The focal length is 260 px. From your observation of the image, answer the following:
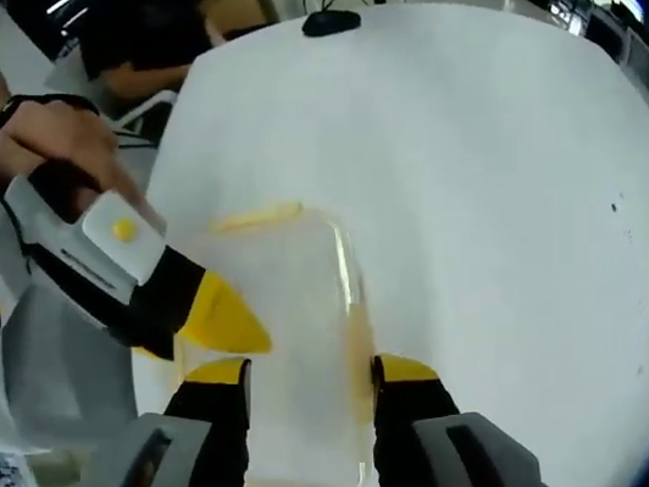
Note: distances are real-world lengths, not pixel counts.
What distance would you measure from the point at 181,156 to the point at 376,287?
11.45 inches

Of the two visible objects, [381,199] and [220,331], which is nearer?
[220,331]

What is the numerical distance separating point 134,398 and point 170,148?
346 millimetres

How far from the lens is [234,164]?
26.4cm

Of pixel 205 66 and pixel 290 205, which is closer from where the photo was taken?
pixel 290 205

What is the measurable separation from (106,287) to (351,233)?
0.179m

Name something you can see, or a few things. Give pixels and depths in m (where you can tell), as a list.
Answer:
- black mouse (333, 23): 0.306 m
- container (287, 338): 0.196 m
- seated person (145, 38)

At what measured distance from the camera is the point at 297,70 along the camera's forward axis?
300mm

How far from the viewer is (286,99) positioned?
11.08 inches

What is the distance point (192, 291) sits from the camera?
0.076 metres

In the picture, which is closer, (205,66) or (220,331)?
(220,331)

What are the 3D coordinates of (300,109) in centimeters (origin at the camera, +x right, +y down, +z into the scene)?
(-2.6, -15.6, 27.0)

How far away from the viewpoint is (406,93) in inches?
9.86

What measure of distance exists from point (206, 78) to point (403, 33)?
1.123 feet

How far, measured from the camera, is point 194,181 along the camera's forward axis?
0.889 feet

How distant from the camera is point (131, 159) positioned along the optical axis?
0.288 m

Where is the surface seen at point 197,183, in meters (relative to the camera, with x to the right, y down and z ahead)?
(-0.148, -0.069, 0.269)

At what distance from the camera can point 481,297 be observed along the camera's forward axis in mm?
175
